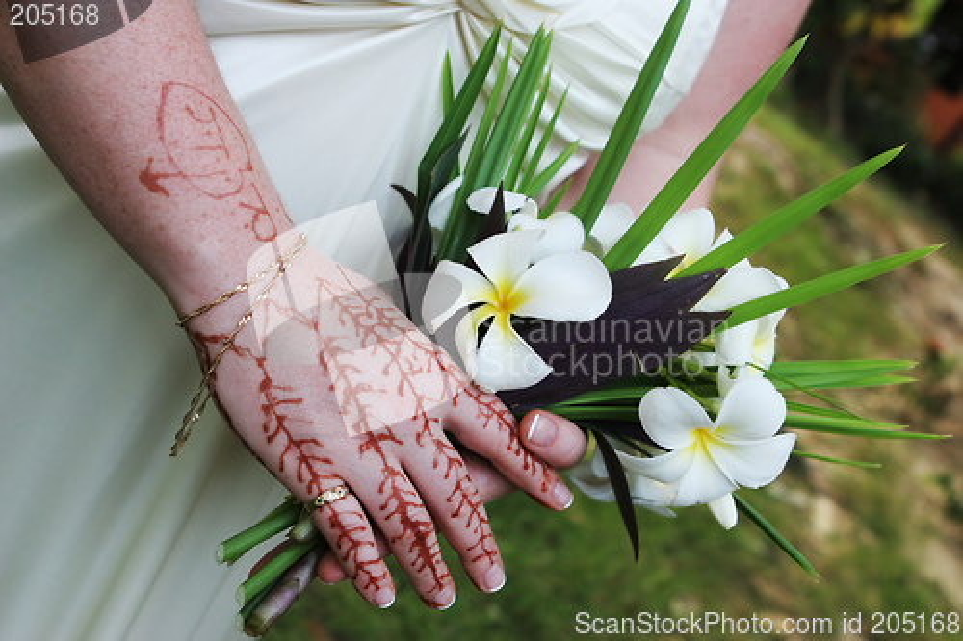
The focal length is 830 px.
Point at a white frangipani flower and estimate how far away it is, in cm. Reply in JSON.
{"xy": [513, 299], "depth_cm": 31.2}
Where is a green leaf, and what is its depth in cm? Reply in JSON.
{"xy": [698, 166], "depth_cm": 30.7}
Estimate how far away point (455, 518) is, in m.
0.322
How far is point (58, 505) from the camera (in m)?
0.333
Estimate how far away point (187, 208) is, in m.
0.287
